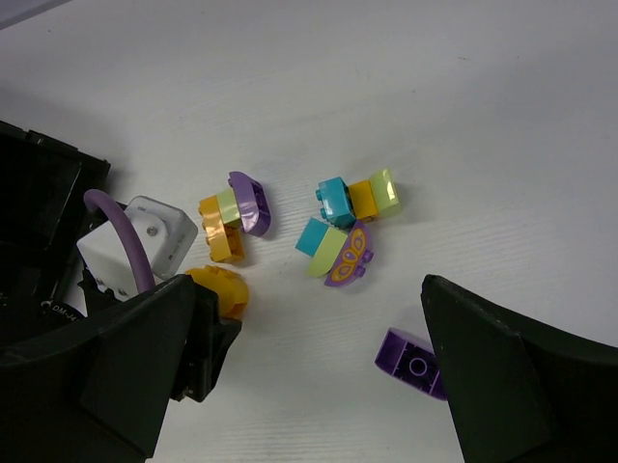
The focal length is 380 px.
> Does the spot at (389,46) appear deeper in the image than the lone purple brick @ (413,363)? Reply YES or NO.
YES
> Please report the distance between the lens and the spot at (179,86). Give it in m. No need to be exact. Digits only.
0.44
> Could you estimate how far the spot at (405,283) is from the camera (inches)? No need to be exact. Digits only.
13
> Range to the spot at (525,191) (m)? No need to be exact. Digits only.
0.32
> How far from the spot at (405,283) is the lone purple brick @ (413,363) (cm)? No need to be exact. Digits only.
7
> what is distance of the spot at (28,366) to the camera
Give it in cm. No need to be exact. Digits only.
6
